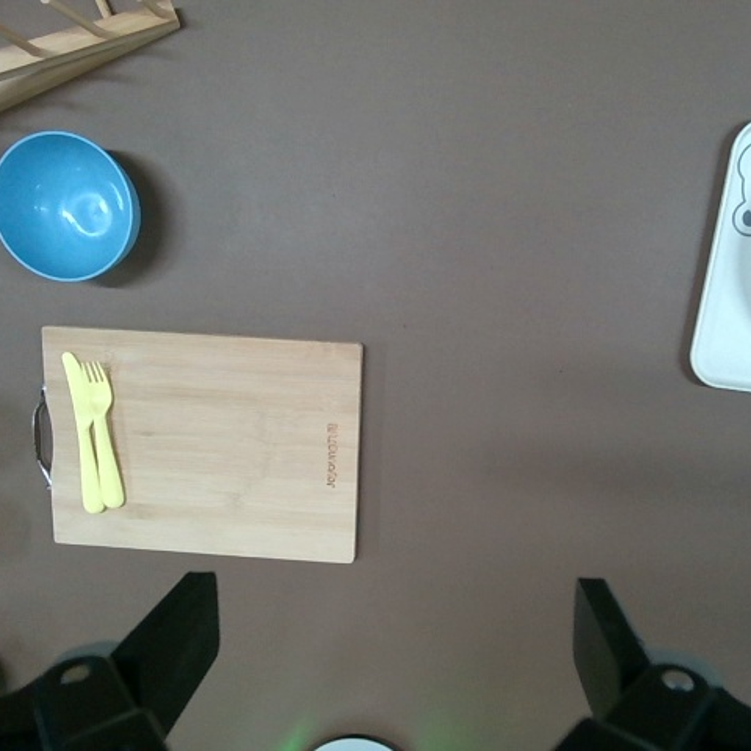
The cutting board is roughly 322 mm across.
Straight-line distance, the cream tray at (736, 335) to the cutting board at (204, 446): 563 mm.
